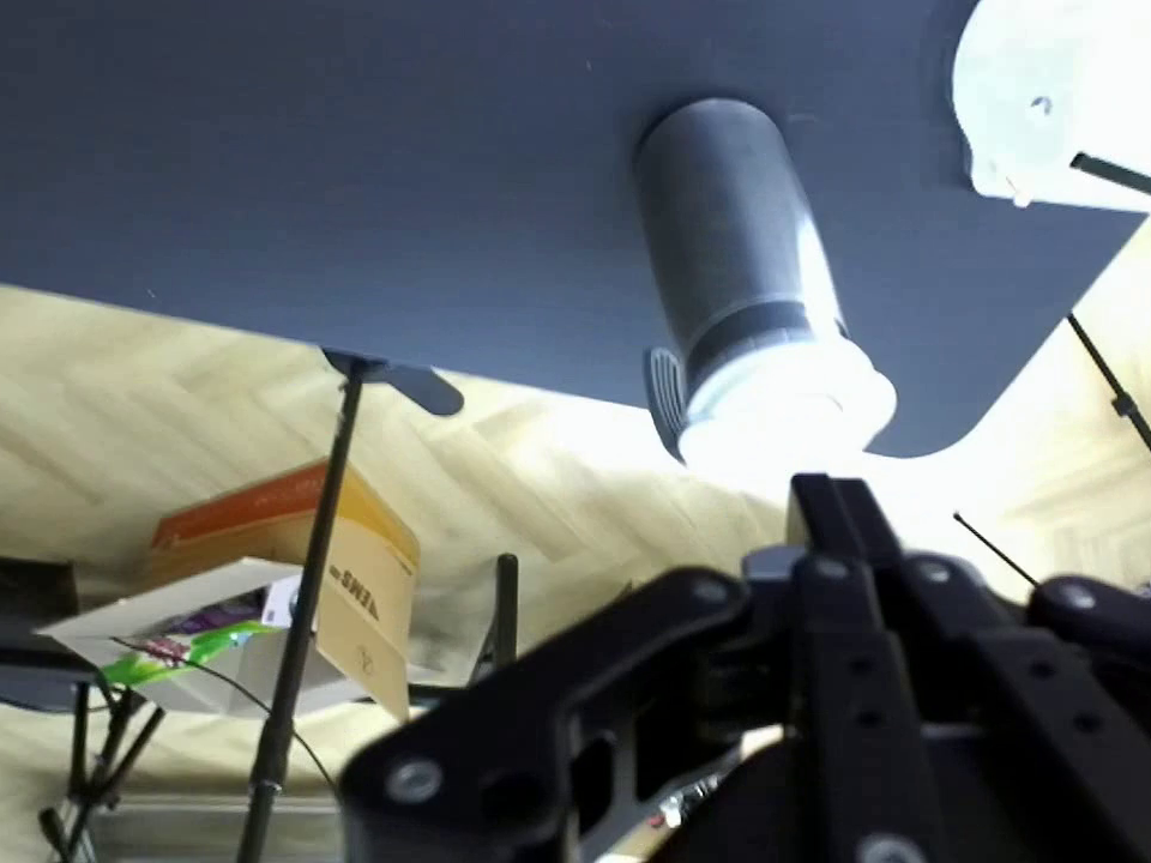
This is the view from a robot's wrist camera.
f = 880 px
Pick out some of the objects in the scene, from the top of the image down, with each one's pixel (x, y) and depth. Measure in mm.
cardboard box: [243, 541]; 1585 mm
black tripod stand: [270, 765]; 938 mm
black metal frame: [88, 790]; 1723 mm

